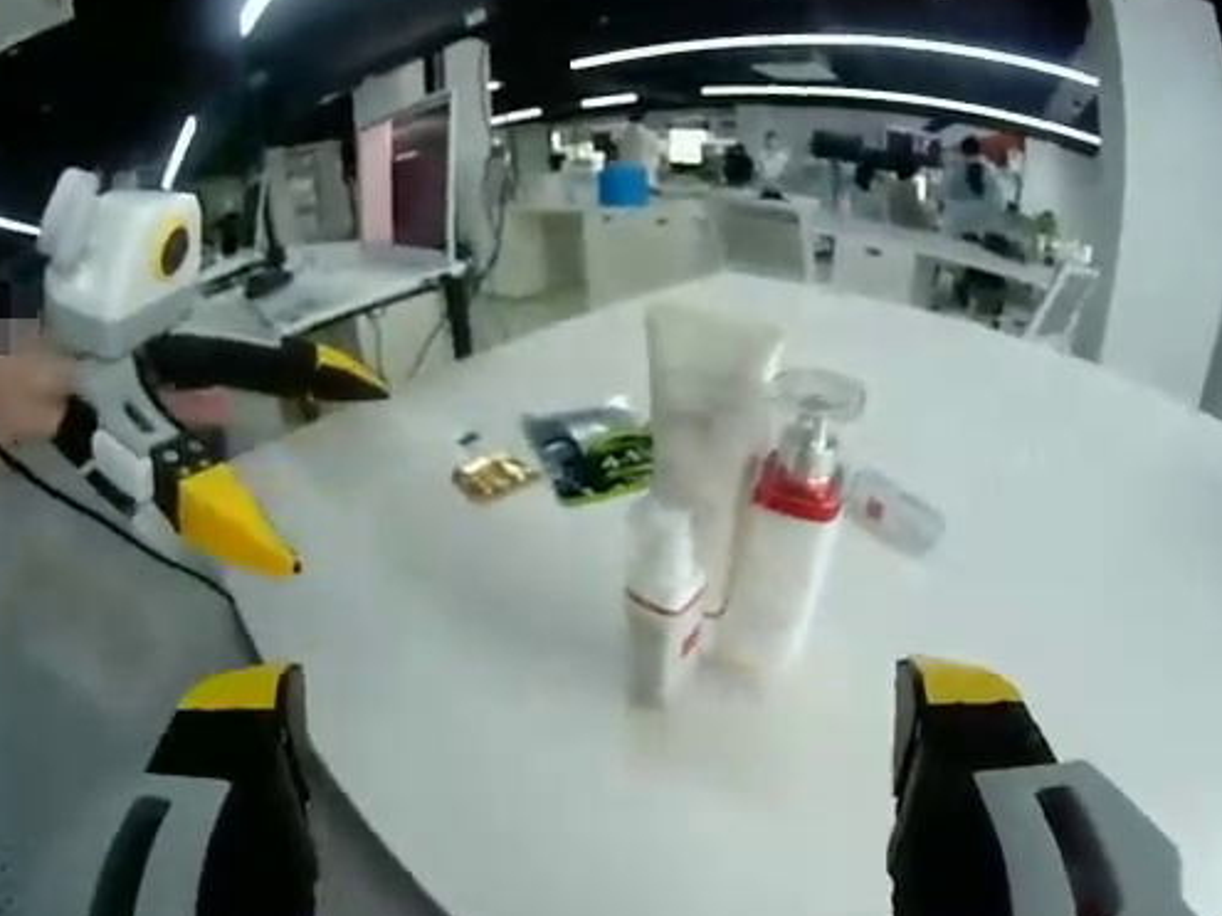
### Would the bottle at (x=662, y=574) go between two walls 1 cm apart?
no

